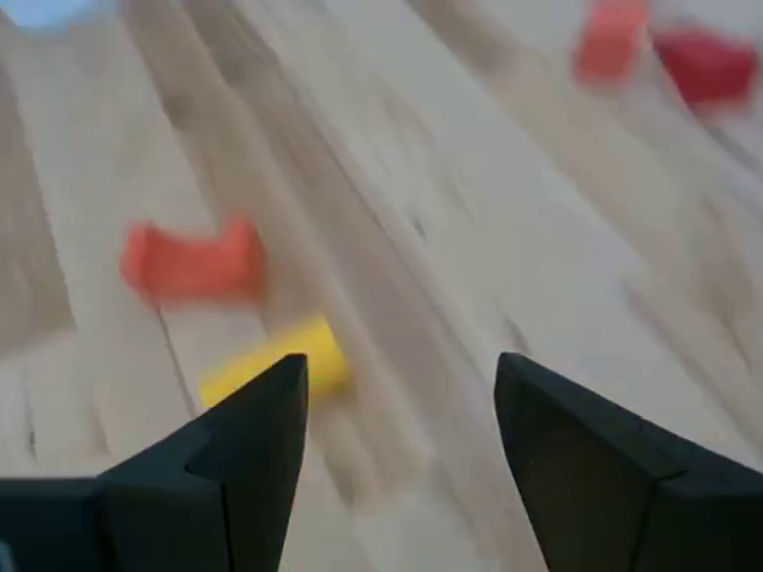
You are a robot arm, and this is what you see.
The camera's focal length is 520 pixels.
Sorting the red block near (709, 64) and the yellow block near (307, 340) by pixel x in ascending order, which comes first, the red block near (709, 64) or the yellow block near (307, 340)?
[1] the red block [2] the yellow block
2
Annotating this image, I draw a line starting at the red block near (709, 64) and ending at the gripper. Does it head right or left?
[1] left [2] right
1
If the arched orange block near (180, 269) were pushed straight toward the yellow block near (307, 340), which way would it move from the camera's view, right or left?
[1] left [2] right
2
In OpenGL-style texture coordinates with v = 0 at the bottom of the image, which has the greater v, the yellow block near (307, 340) or the red block near (709, 64)?
[1] the yellow block [2] the red block
2
For the longest reach from an image edge to the arched orange block near (180, 269), should the arm enter from the left or right edge?
[1] right [2] left
1
